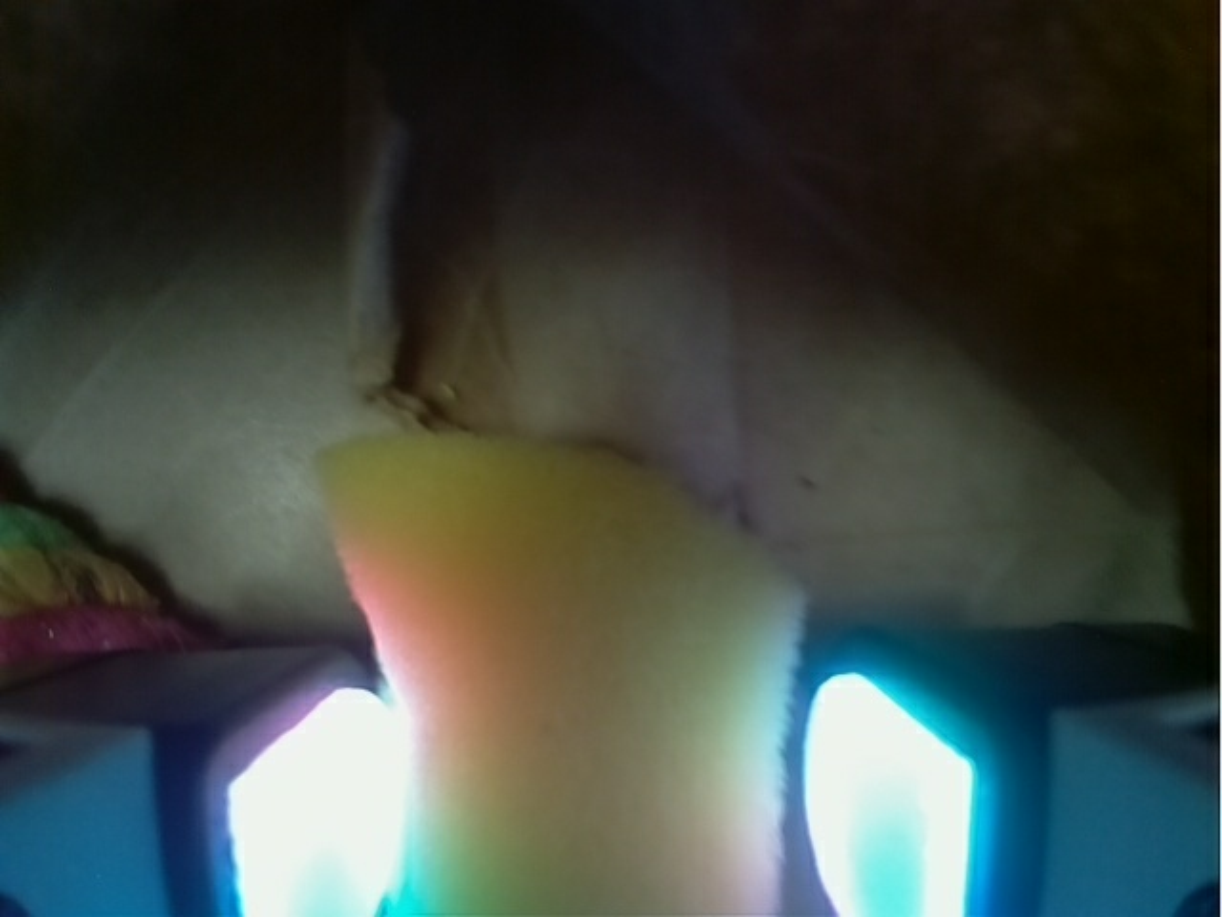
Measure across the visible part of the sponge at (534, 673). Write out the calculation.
Physical size ≈ 5.2 cm
Endpoints: (386, 673), (793, 673)
Size in pixels = 793 − 386 = 407 px
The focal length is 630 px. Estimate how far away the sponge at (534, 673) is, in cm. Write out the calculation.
Depth = focal length × physical size / size in pixels = 630 × 5.2 / 407 = 8.0 cm
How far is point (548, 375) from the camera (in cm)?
7.8
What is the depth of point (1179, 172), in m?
0.073
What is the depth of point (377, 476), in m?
0.077
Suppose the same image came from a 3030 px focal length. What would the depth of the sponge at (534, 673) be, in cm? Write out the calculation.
Depth = focal length × physical size / size in pixels = 3030 × 5.2 / 407 = 38.7 cm
